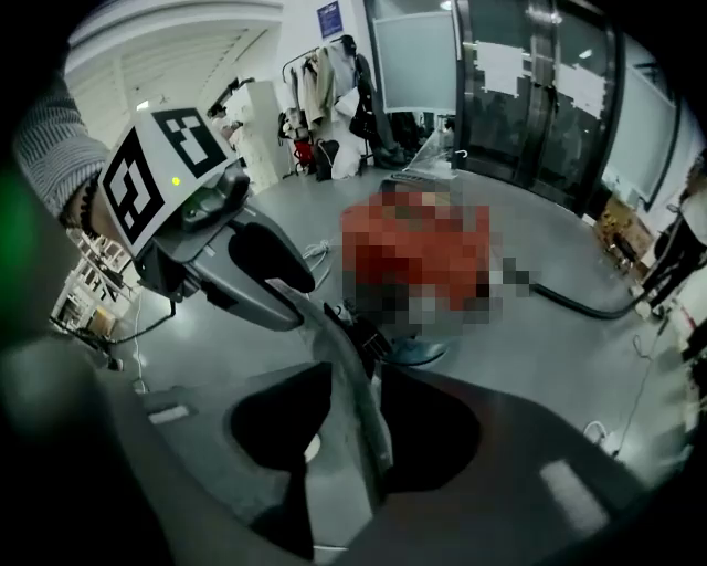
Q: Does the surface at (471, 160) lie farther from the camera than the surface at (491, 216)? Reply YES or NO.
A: YES.
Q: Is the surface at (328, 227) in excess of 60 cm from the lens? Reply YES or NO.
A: YES.
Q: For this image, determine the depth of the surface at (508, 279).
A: Approx. 60.3 cm.
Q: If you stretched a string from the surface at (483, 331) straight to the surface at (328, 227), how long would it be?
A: Approx. 96.1 cm.
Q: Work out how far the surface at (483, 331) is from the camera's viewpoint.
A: Approx. 49.7 cm.
